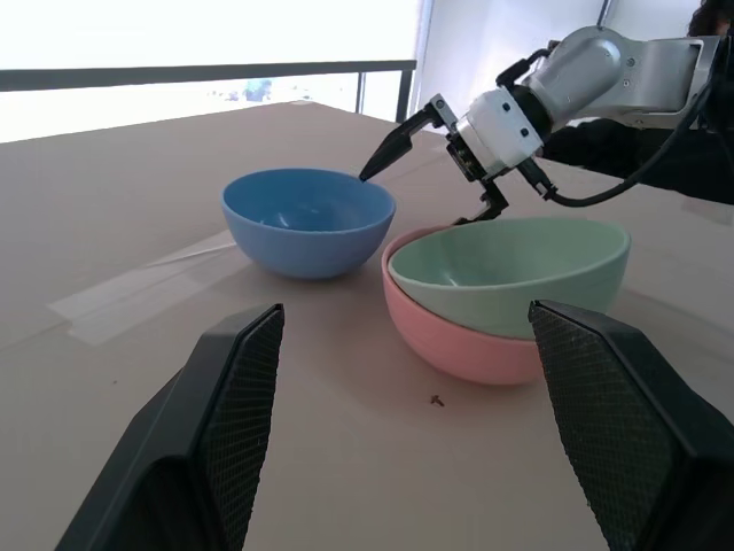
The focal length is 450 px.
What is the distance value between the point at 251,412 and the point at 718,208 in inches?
29.83

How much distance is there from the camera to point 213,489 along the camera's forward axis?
6.2 cm

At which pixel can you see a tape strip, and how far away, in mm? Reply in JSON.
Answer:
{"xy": [138, 286], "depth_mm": 346}

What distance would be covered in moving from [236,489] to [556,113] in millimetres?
342

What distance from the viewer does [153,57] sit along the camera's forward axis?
884mm

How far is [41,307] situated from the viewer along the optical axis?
0.316 meters

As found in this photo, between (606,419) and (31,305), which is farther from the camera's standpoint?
(31,305)

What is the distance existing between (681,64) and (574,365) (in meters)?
0.337

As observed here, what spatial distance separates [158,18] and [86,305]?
79.0 centimetres

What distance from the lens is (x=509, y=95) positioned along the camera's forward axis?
325 mm

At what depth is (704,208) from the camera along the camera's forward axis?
0.620m

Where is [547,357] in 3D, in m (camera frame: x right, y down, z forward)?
(0.038, 0.017, 0.096)

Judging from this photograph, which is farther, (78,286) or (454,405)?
(78,286)

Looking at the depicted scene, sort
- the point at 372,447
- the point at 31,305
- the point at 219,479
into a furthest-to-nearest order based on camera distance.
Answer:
the point at 31,305 > the point at 372,447 > the point at 219,479

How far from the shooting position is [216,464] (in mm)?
63

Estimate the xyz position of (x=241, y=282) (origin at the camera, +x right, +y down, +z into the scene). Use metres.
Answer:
(-0.100, 0.004, 0.357)

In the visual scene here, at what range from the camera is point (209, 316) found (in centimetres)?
32.0

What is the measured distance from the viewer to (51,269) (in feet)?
1.171
